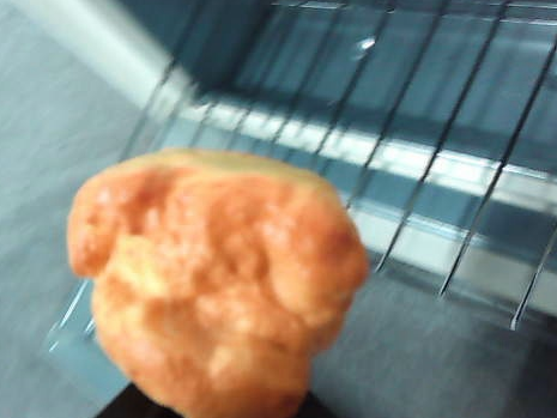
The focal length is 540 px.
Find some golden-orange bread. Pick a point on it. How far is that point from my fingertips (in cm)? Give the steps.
Where the fingertips would meet: pixel (216, 362), depth ≈ 12.3 cm
Golden-orange bread: pixel (224, 258), depth ≈ 8.1 cm
Forward = object depth - fingertip depth = 8.1 - 12.3 = -4.2 cm
Right of the fingertips ≈ 0.1 cm
Down from the fingertips ≈ -2.6 cm
Distance = √(forward² + right² + down²) = √((-4.2)² + 0.1² + (-2.6)²) = 4.9 cm
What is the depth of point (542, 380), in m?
0.222
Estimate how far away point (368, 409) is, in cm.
25.5
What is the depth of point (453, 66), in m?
0.268
